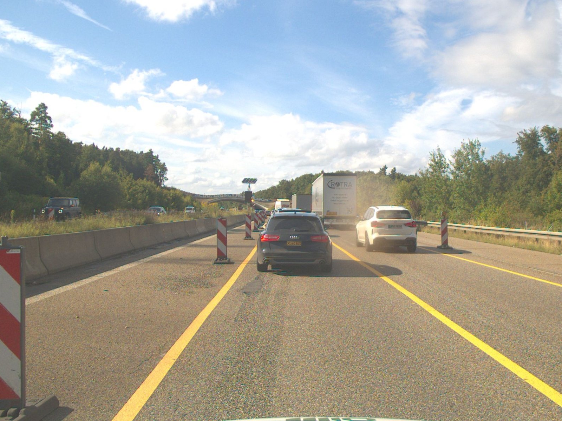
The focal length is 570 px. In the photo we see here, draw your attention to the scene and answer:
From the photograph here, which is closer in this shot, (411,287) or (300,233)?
(411,287)

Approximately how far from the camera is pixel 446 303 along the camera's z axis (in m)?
9.33

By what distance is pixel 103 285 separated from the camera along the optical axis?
1135 cm

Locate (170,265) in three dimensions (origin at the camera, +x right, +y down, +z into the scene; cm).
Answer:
(-296, 141, 1529)

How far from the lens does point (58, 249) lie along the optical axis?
45.2 feet

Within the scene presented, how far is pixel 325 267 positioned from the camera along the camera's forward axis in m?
13.7

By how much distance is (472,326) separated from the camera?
748cm

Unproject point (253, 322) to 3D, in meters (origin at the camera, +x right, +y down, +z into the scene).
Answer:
(-0.37, 1.46, 7.73)

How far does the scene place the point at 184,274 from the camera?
43.2 feet

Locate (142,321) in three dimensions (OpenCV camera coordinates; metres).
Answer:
(-1.84, 1.41, 7.64)

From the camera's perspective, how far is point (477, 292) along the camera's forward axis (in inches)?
414

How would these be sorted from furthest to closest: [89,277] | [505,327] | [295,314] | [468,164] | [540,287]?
[468,164] → [89,277] → [540,287] → [295,314] → [505,327]

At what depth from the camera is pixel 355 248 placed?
75.1ft

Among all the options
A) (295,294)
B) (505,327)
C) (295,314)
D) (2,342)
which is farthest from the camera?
(295,294)

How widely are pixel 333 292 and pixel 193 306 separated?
9.31ft

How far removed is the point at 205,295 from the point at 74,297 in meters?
2.20

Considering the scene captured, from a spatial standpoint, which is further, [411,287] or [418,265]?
[418,265]

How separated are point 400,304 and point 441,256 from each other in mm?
10152

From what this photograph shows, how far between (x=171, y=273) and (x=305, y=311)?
5.80 metres

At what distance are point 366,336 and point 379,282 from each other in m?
5.22

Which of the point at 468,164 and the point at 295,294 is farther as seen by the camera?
the point at 468,164

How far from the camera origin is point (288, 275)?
43.6 ft

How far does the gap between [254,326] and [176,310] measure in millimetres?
1556
